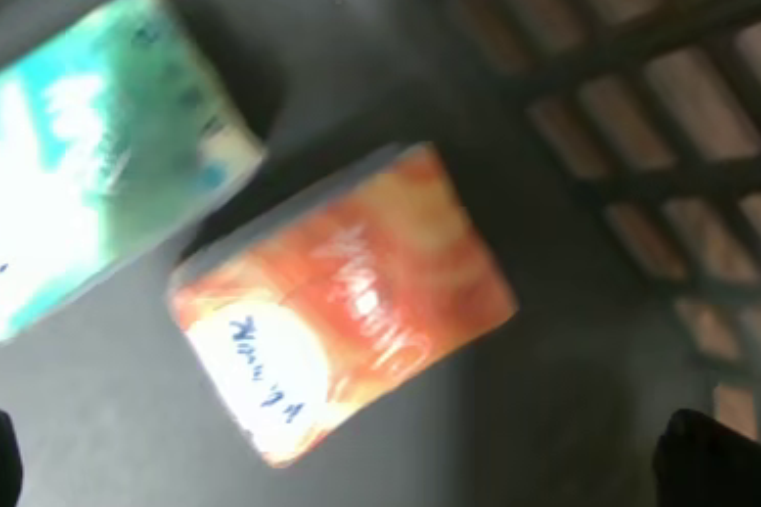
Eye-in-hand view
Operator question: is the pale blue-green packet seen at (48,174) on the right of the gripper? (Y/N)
N
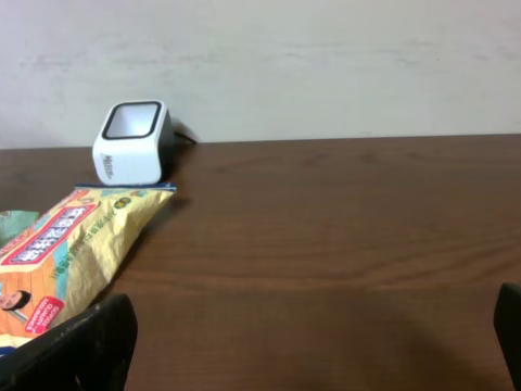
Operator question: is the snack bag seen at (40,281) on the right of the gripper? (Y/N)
N
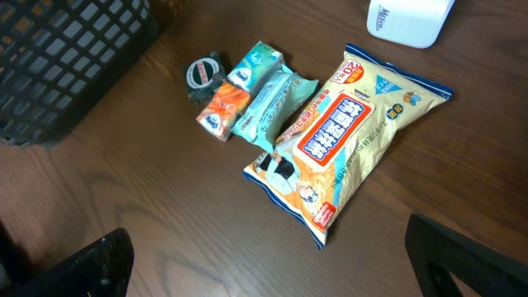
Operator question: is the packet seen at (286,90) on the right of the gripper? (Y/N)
Y
